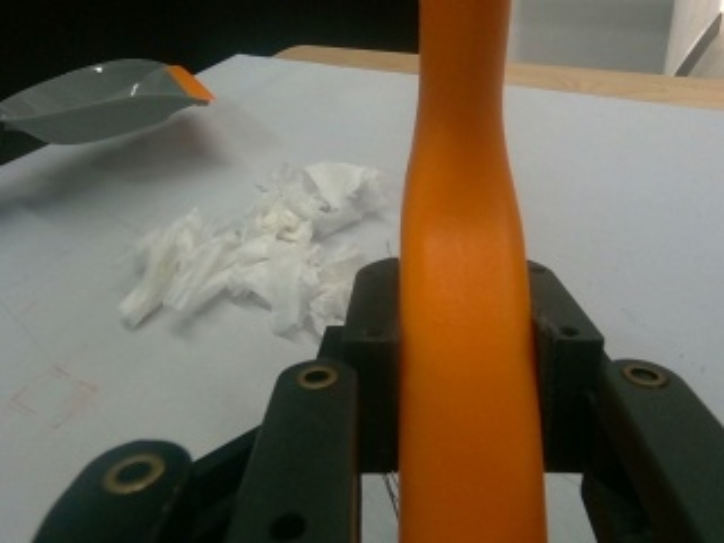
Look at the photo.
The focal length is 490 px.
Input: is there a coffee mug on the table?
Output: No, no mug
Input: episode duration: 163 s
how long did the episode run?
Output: 163 s
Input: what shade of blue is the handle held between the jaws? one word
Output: Orange
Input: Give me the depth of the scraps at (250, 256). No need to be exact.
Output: Roughly 29 cm
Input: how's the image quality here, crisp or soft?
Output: Soft and a bit grainy
